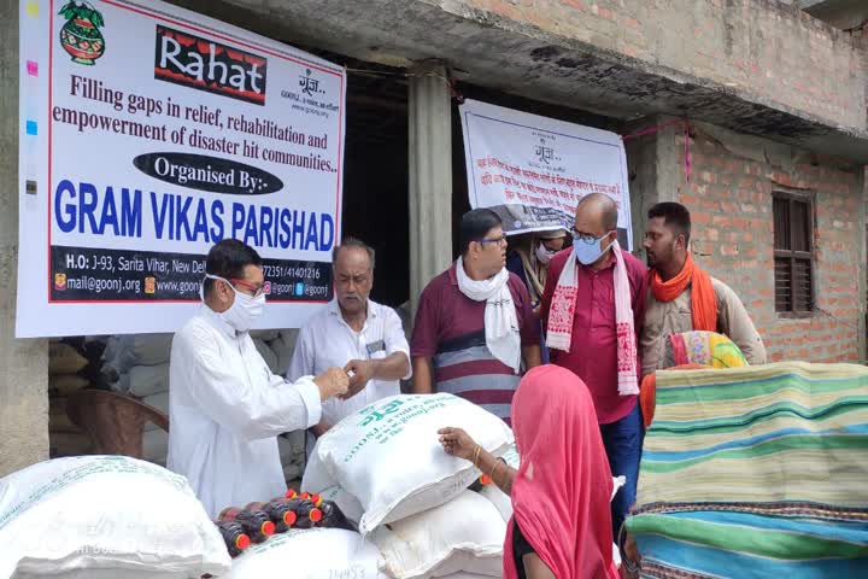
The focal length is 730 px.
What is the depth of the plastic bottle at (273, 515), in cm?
231.4
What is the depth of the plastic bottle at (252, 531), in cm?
224.6
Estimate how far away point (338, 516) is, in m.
2.47
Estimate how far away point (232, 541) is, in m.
2.18
